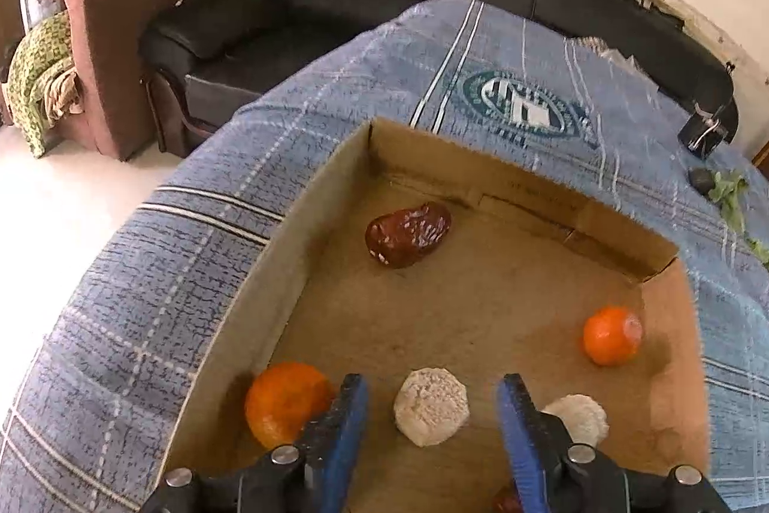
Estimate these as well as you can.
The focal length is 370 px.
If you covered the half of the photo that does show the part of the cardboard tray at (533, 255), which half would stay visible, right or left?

left

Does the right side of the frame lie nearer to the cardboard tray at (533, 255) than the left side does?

yes

